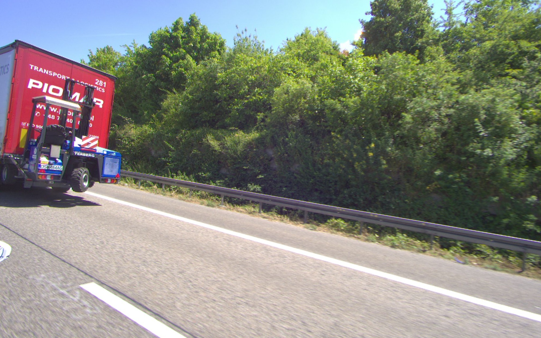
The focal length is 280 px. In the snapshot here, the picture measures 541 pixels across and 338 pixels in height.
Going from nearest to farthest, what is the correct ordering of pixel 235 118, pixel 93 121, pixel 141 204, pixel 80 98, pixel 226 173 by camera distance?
pixel 93 121 < pixel 80 98 < pixel 141 204 < pixel 226 173 < pixel 235 118

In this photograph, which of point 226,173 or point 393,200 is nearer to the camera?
point 393,200

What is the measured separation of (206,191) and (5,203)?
21.1ft

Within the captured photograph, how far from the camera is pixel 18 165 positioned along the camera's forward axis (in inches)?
306

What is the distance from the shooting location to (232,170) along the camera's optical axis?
15.0 meters

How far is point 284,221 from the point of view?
9.76 metres

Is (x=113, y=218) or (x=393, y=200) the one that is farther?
(x=393, y=200)

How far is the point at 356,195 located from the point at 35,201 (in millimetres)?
10849

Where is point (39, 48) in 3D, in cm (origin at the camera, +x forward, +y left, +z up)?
(668, 560, 296)

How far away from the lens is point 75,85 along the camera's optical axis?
7391 mm

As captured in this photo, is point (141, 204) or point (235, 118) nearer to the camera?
point (141, 204)

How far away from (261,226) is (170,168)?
35.0 ft

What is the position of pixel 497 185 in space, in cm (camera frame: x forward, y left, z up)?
(913, -741, -28)

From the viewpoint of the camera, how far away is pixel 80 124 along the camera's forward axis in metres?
7.10

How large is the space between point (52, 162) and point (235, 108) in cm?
1153

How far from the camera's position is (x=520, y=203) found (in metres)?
8.90

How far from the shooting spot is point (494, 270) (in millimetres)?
6556

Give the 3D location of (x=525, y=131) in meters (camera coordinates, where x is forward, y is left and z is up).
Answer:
(9.80, -8.93, 1.51)

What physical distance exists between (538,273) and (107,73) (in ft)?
41.1

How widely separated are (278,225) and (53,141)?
6.46 meters

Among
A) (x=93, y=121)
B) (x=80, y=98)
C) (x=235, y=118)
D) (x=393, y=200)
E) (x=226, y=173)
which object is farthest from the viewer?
(x=235, y=118)

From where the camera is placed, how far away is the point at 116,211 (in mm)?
7924

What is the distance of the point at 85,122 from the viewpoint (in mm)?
7717
